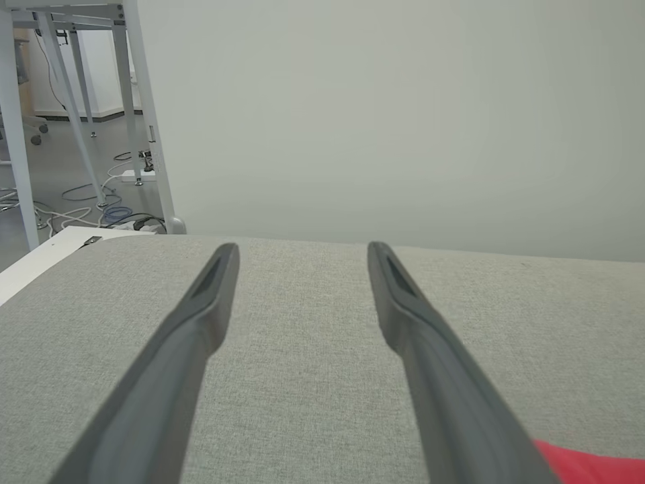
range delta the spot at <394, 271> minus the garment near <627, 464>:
-128 millimetres.
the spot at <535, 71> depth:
527 millimetres.
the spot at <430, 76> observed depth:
543 millimetres.
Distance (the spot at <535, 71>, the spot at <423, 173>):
228 millimetres.
